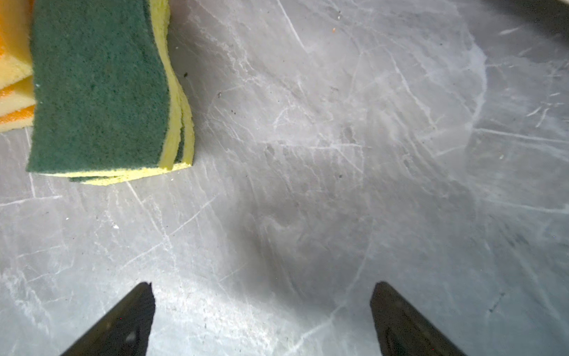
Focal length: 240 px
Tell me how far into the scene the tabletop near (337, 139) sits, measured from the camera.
0.152m, roughly.
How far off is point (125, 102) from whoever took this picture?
That's 0.103m.
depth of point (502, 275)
Somewhere near 0.146m.
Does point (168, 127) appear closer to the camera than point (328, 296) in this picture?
Yes
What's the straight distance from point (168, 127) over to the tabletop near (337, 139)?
~0.099m
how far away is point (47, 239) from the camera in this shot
It's about 0.150m away.
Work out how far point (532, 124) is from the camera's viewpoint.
0.151m from the camera.
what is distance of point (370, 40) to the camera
Roughly 0.156m.
